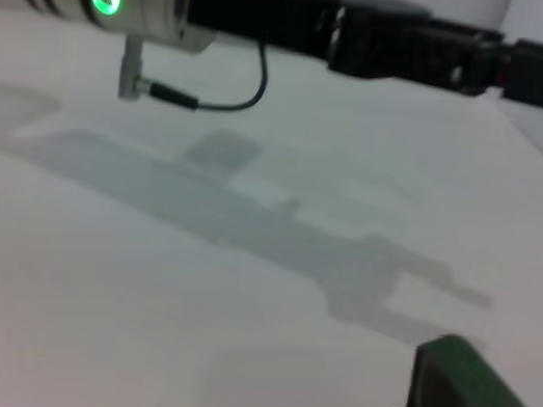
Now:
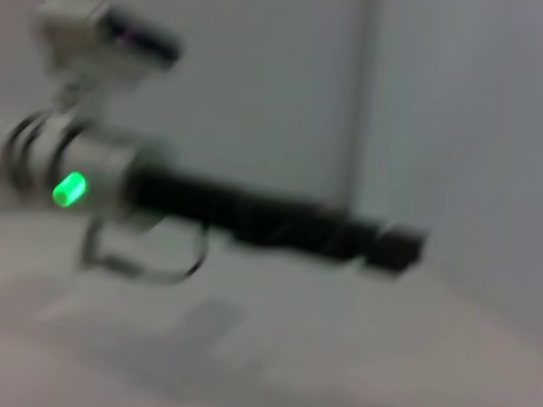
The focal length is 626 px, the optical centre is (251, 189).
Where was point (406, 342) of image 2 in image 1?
[540, 254]
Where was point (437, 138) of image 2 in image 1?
out of view
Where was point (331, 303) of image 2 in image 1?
[451, 188]
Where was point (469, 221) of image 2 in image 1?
out of view
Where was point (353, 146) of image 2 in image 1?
out of view
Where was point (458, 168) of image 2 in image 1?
out of view
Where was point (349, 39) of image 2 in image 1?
out of view
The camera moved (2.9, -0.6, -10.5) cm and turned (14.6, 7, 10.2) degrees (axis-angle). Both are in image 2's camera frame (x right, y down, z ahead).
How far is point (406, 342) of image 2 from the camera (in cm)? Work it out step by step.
In image 1: (540, 254)
Lens distortion: small
Without the rotation = (540, 254) rotated by (-14.6, -7, -10.2) degrees = (484, 368)
Shift in x = 484 - 406 = 78 px
Pixels from centre = 484 - 251 = 233 px
Depth = (focal length * move right - pixels from centre * move ahead) / shift = (626 * 2.9 - 233 * (-10.5)) / 78 = (1815.4 - (-2446.5)) / 78 = 4261.9 / 78 = 54.6 cm
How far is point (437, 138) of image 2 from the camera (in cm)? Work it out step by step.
In image 1: out of view, so can't triangulate
Depth by eye ~ 67.3 cm
